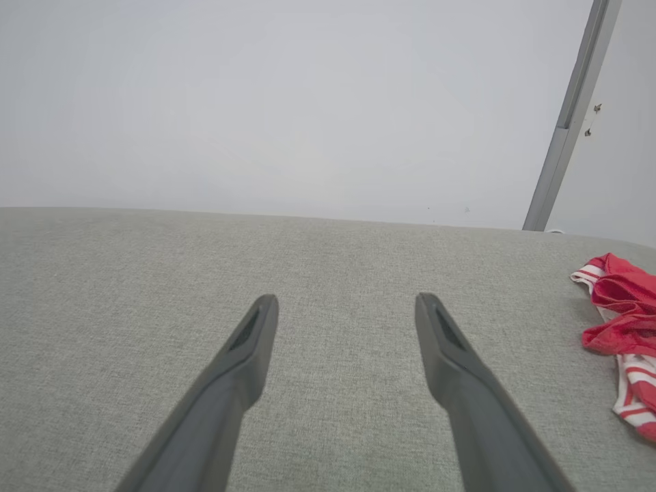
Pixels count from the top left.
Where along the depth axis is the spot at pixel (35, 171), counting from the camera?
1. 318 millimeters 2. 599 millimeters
2
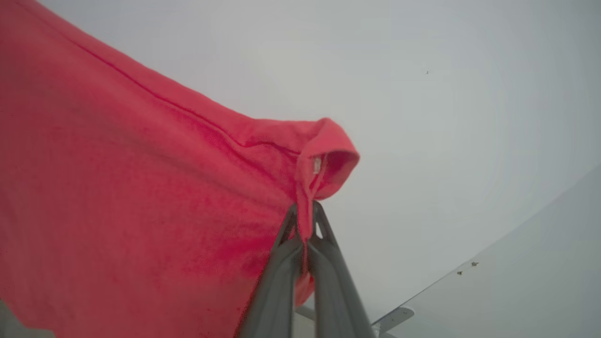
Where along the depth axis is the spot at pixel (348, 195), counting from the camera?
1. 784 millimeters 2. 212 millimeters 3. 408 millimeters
3
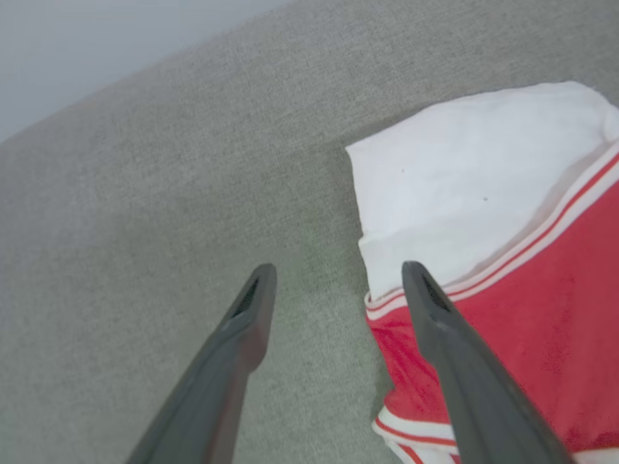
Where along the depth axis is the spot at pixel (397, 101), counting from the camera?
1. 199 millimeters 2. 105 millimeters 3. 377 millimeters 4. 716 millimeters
1
